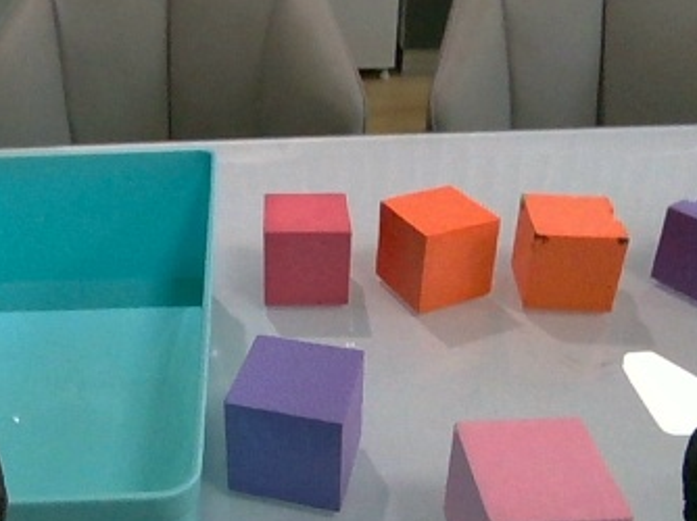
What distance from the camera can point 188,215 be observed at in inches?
22.60

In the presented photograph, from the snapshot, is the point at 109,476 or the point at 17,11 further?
the point at 17,11

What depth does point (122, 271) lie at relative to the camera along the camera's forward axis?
0.59 metres

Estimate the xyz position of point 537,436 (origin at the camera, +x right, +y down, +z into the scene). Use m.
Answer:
(0.083, 0.079, 0.385)

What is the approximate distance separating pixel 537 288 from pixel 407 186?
0.22 m

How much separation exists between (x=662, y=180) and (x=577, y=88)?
318mm

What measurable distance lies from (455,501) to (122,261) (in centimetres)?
30.7

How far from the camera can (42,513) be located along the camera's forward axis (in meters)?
0.28

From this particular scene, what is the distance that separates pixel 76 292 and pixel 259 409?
245 millimetres

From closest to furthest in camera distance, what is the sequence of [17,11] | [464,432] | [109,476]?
[464,432] → [109,476] → [17,11]

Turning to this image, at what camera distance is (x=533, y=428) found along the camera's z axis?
1.281 ft

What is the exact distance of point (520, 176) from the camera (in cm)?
79.0

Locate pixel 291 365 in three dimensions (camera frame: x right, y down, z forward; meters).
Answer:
(-0.030, 0.053, 0.420)

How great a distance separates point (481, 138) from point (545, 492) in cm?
55.8

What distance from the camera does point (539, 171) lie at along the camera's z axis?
0.80 meters

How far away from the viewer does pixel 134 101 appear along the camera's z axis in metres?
1.02

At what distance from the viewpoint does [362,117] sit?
37.07 inches

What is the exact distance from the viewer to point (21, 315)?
55.7cm

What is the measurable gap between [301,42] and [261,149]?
0.637 feet

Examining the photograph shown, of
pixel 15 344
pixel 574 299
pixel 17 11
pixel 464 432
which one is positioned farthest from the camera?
pixel 17 11

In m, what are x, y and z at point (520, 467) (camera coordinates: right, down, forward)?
(0.073, 0.089, 0.368)

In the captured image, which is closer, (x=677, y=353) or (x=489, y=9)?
(x=677, y=353)

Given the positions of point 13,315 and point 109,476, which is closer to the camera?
point 109,476
